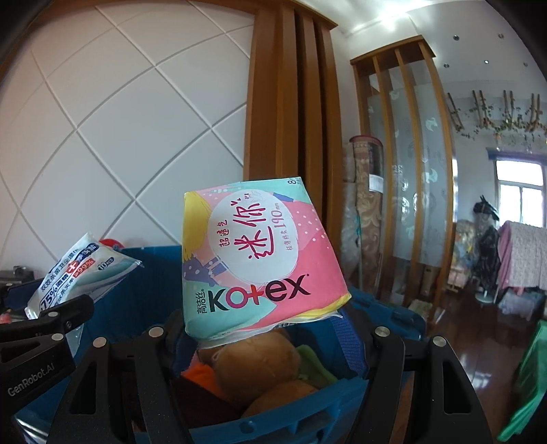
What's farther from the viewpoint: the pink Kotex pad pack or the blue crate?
the blue crate
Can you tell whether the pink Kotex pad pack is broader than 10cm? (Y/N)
N
